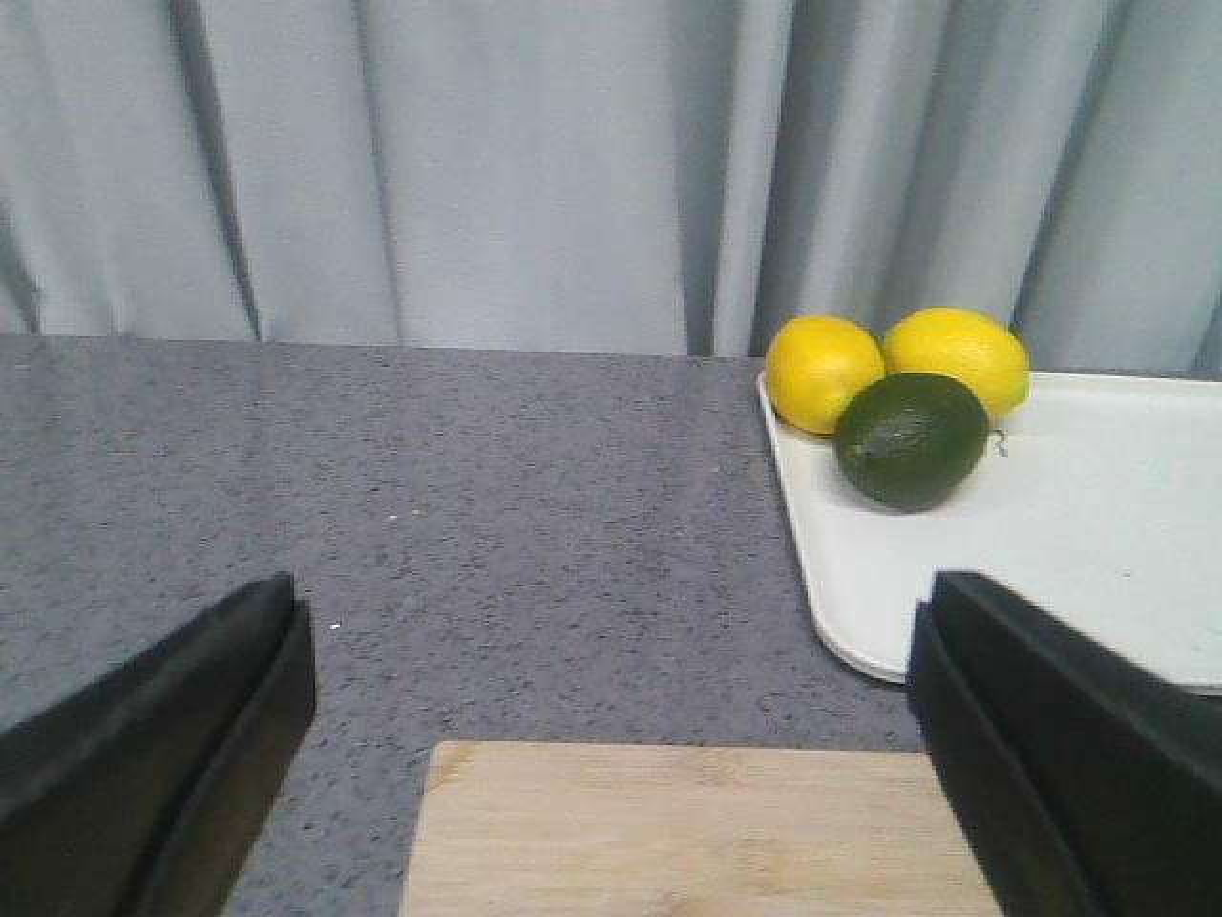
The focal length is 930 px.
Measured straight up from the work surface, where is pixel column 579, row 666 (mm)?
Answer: 0 mm
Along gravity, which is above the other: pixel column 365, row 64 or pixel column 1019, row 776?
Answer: pixel column 1019, row 776
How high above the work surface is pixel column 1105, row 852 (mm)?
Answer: 222 mm
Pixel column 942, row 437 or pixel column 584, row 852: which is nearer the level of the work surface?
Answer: pixel column 584, row 852
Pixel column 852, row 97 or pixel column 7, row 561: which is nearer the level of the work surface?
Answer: pixel column 7, row 561
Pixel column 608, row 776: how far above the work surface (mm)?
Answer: 17 mm
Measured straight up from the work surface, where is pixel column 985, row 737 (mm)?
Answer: 216 mm
